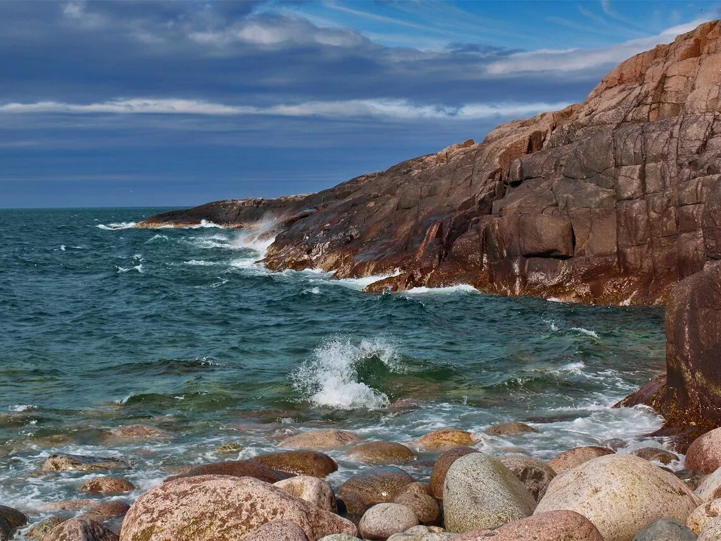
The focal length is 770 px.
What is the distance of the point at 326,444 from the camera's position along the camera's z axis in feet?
42.9

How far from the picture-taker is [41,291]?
120 ft

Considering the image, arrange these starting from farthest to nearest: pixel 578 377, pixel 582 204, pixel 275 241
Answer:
pixel 275 241
pixel 582 204
pixel 578 377

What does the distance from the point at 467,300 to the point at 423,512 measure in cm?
2066

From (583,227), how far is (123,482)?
2220 centimetres

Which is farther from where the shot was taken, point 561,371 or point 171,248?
point 171,248

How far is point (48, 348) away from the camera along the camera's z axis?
2268 centimetres

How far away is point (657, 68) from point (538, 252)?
1168cm

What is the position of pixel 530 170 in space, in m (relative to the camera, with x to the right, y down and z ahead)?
(7.38, -4.34, 33.38)

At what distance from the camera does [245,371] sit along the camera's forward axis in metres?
19.5

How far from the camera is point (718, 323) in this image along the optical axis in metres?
11.4

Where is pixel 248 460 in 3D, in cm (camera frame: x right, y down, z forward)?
(-167, 282, 1142)

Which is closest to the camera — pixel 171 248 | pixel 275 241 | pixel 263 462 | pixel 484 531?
pixel 484 531

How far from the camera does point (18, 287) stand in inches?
1486

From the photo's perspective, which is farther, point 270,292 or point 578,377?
point 270,292

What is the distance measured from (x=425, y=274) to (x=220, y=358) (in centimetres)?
1447

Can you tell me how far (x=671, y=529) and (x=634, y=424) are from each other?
6888mm

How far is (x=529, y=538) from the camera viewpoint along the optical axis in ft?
21.9

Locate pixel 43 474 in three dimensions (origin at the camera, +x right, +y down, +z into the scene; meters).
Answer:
(-4.88, 3.13, 11.84)

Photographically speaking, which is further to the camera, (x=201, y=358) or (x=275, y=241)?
(x=275, y=241)

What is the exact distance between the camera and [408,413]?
51.1ft

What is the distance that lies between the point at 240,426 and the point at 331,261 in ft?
90.2

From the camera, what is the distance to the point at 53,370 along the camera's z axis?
781 inches
